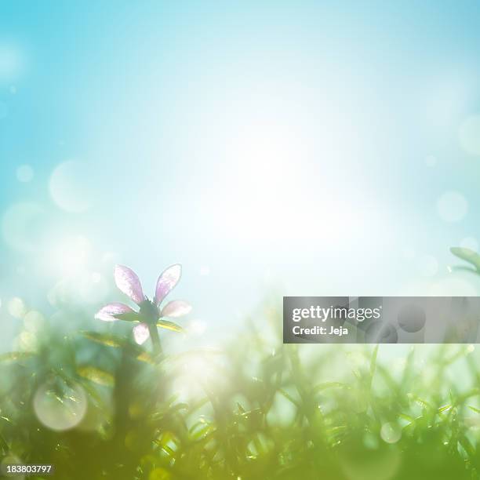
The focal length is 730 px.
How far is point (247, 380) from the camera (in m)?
0.184
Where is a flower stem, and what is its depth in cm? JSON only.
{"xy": [154, 340], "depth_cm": 19.3}
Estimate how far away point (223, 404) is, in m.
0.183
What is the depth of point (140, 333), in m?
0.193
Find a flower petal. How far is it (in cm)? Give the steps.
Pixel: (167, 281)
Endpoints: (155, 303), (178, 263)
Size in the image = √((178 − 155)² + (303 − 263)²) = 46 px
Actual size ≈ 1.3 cm
Distance from the camera = focal length × actual size ÷ size in the image = 730 × 1.3 ÷ 46 = 20.6 cm
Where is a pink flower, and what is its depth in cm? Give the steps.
Pixel: (144, 303)
Endpoints: (96, 312), (187, 302)
Size in the image = √((187 − 96)² + (312 − 302)²) = 92 px
Actual size ≈ 2.5 cm
Distance from the camera = focal length × actual size ÷ size in the image = 730 × 2.5 ÷ 92 = 19.8 cm
